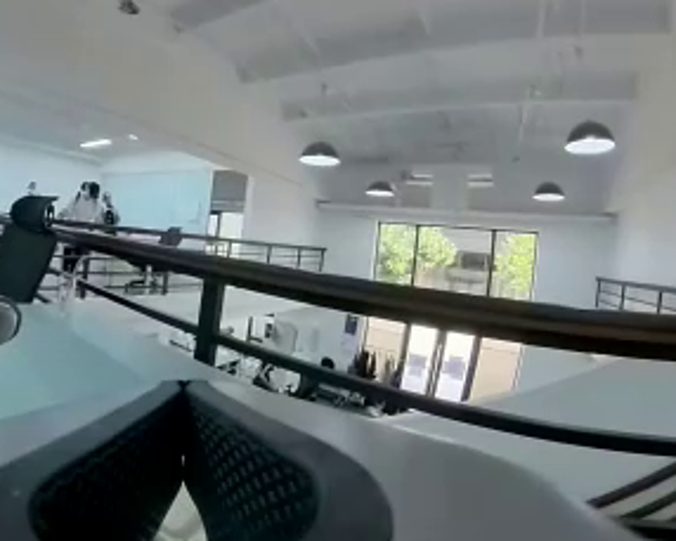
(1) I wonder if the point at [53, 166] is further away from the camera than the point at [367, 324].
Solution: No
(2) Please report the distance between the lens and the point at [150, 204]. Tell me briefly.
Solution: Roughly 5.22 meters from the viewpoint.
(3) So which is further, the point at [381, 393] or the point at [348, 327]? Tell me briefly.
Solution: The point at [348, 327] is deeper.
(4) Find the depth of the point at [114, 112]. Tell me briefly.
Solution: 3.41 meters from the camera.
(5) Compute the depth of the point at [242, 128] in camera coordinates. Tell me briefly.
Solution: Its depth is about 5.44 meters.
